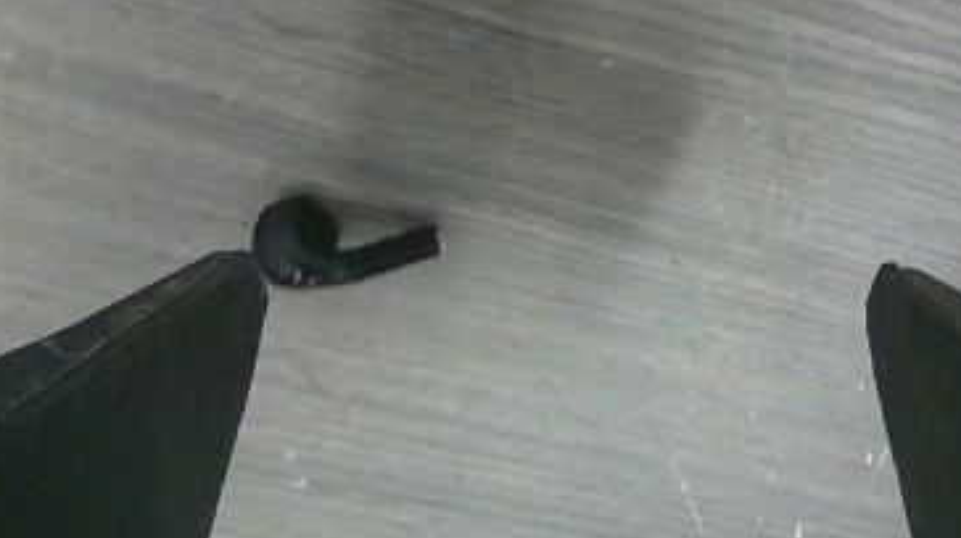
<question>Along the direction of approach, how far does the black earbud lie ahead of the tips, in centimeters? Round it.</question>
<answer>about 2 cm</answer>
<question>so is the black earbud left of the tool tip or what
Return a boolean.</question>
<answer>true</answer>
